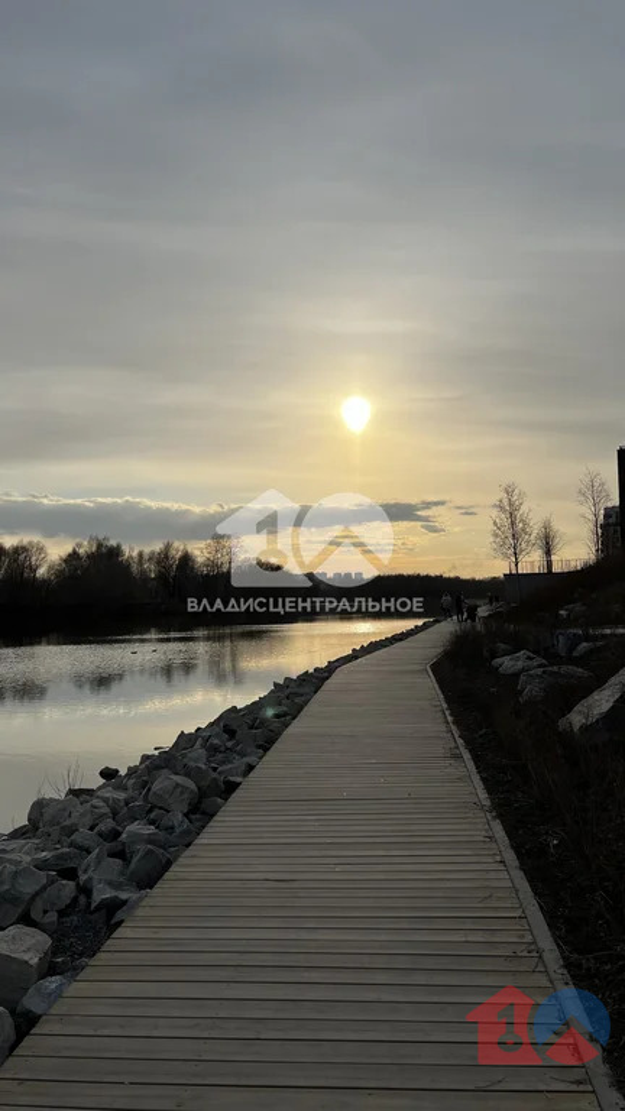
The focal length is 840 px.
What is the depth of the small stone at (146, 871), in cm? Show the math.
Edge pixels: (161, 849), (132, 884)
Actual size: about 26.6 cm
Apparent size = sqrt((161 - 132)^2 + (884 - 849)^2) = 45 px
Distance = focal length * actual size / apparent size = 840 * 26.6 / 45 = 496.5 cm
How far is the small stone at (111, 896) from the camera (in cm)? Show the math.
Edge pixels: (89, 895), (139, 896)
Actual size: about 26.4 cm
Apparent size = sqrt((139 - 89)^2 + (896 - 895)^2) = 50 px
Distance = focal length * actual size / apparent size = 840 * 26.4 / 50 = 443.5 cm
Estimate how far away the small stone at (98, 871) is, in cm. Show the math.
Edge pixels: (79, 869), (124, 869)
Actual size: about 26.4 cm
Apparent size = 124 - 79 = 45 px
Distance = focal length * actual size / apparent size = 840 * 26.4 / 45 = 492.8 cm
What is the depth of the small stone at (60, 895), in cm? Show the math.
Edge pixels: (40, 896), (76, 896)
Actual size: about 19.9 cm
Apparent size = 76 - 40 = 36 px
Distance = focal length * actual size / apparent size = 840 * 19.9 / 36 = 464.3 cm
